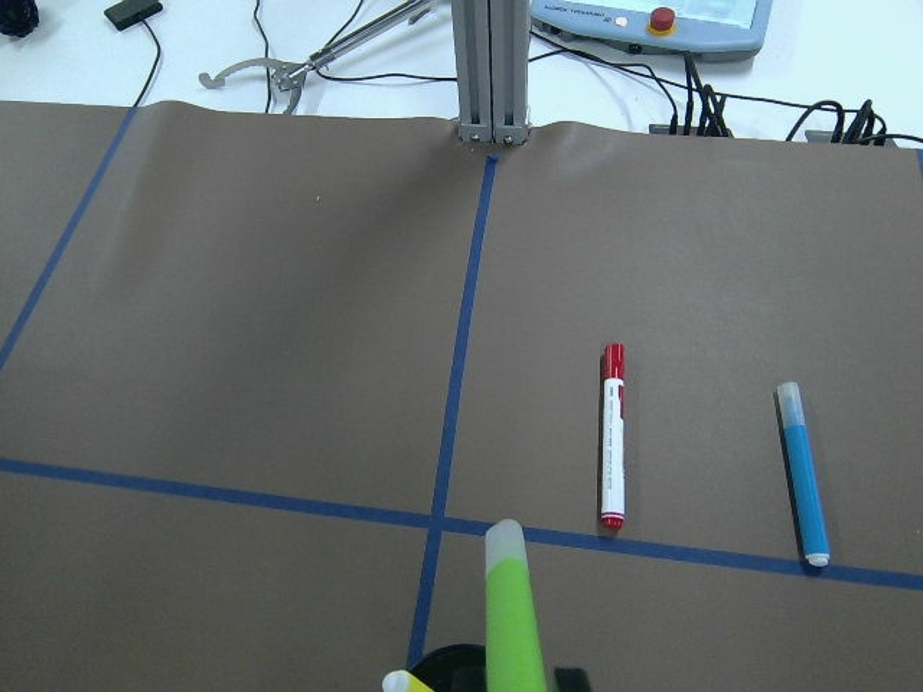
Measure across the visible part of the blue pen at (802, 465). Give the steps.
Physical size ≈ 13.5 cm
Edges: (788, 382), (819, 567)
Size in pixels = √((819 − 788)² + (567 − 382)²) = 188 px
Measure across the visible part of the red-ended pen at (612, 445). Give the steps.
Physical size ≈ 14.5 cm
Edges: (612, 345), (612, 528)
Size in pixels = 528 − 345 = 183 px
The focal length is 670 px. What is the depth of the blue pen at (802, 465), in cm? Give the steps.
Distance from the camera = focal length × physical size ÷ size in pixels = 670 × 13.5 ÷ 188 = 48.1 cm
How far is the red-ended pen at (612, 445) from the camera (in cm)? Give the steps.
Distance from the camera = focal length × physical size ÷ size in pixels = 670 × 14.5 ÷ 183 = 53.1 cm
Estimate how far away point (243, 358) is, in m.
0.565
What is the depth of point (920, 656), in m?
0.423
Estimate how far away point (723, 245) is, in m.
0.586
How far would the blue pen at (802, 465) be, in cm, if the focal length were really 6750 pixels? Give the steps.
Distance from the camera = focal length × physical size ÷ size in pixels = 6750 × 13.5 ÷ 188 = 484.7 cm
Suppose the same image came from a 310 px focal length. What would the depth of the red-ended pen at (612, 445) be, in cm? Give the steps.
Distance from the camera = focal length × physical size ÷ size in pixels = 310 × 14.5 ÷ 183 = 24.6 cm
